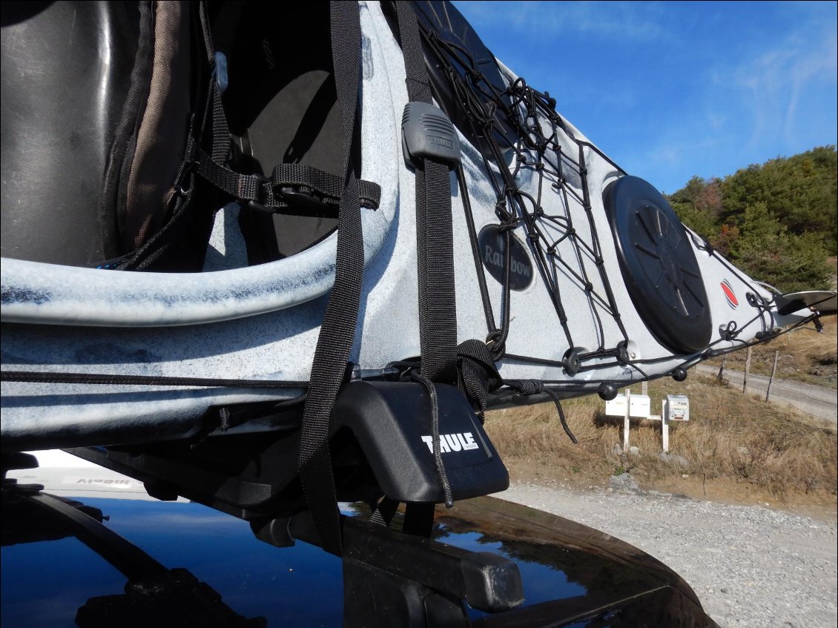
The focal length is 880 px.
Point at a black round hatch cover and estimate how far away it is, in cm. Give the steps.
Location: (658, 265)
Edges: (623, 176), (693, 351)
Apparent size = sqrt((693 - 623)^2 + (351 - 176)^2) = 188 px
Real size ≈ 24.0 cm
Distance = focal length * real size / apparent size = 880 * 24.0 / 188 = 112.3 cm
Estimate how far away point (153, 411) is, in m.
0.615
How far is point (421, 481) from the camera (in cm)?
64.0
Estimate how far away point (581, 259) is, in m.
1.011
